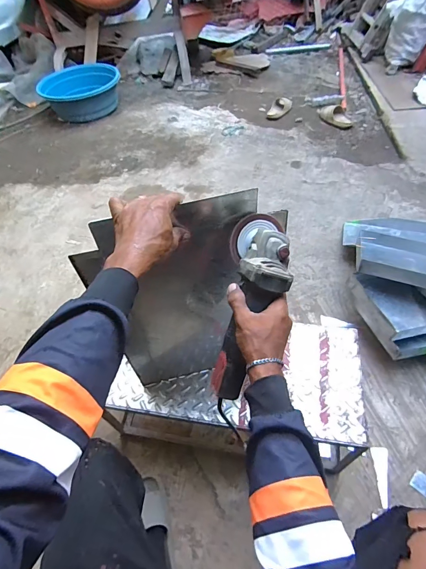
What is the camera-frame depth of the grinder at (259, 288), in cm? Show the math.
Edges: (270, 214), (238, 440)
Real size across the view ~ 34.4 cm
Apparent size = sqrt((270 - 238)**2 + (440 - 214)**2) = 228 px
Focal length ~ 330 px
Distance = focal length * real size / apparent size = 330 * 34.4 / 228 = 49.8 cm
